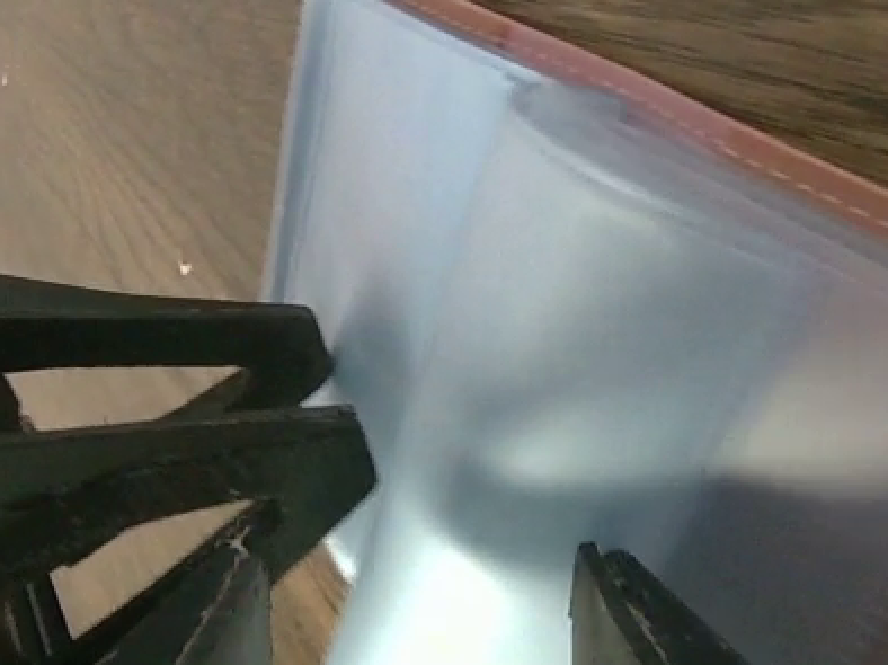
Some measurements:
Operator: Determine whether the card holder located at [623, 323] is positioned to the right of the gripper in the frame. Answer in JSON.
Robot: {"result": true}
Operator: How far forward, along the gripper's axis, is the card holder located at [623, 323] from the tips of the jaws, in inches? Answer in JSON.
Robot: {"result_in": 0.4}
